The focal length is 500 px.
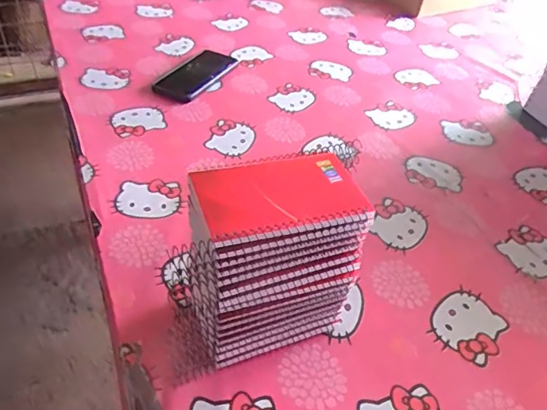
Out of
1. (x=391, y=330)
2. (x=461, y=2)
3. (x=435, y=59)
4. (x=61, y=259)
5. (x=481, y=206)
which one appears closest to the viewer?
(x=391, y=330)

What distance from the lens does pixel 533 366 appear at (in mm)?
493

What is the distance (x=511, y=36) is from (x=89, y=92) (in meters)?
0.933

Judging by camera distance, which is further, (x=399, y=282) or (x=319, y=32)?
(x=319, y=32)

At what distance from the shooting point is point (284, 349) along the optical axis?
486 millimetres

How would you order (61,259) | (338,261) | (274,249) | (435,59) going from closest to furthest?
1. (274,249)
2. (338,261)
3. (435,59)
4. (61,259)

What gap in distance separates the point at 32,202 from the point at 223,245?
4.555 ft

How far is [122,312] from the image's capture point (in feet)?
1.692

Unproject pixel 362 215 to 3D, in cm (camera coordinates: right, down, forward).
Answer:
(7.0, 0.8, 38.6)

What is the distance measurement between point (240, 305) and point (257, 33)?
751 mm

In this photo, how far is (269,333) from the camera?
463mm

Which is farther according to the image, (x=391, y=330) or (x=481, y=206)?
(x=481, y=206)

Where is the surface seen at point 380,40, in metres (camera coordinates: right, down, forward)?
(0.225, -0.345, 1.043)

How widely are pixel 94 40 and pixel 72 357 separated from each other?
0.913 m

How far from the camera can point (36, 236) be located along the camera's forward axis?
160.3 centimetres

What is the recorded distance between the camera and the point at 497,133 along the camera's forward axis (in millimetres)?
810

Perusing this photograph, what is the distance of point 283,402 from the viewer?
450 millimetres

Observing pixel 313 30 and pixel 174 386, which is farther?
pixel 313 30

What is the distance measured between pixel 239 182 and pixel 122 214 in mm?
267

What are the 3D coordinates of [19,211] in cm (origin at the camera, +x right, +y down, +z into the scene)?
(-79.0, 2.1, 156.6)

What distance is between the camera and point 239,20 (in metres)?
1.050

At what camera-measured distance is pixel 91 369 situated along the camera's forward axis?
1.438 m

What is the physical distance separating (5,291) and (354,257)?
53.16 inches
